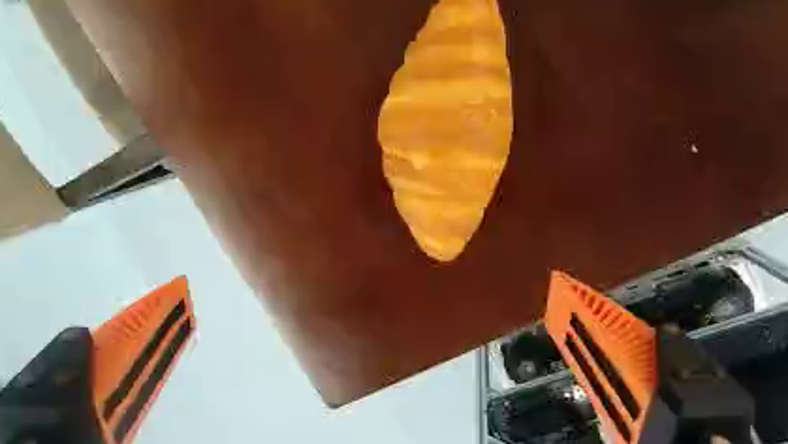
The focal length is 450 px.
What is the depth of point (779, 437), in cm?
53.6
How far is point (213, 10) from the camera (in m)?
0.273
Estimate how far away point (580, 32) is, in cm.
23.2
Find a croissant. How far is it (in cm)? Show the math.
Pixel: (450, 123)
Endpoints: (378, 120), (512, 120)
Size in pixels = 512 - 378 = 134 px
Physical size ≈ 6.6 cm
Distance = focal length × physical size / size in pixels = 450 × 6.6 / 134 = 22.2 cm
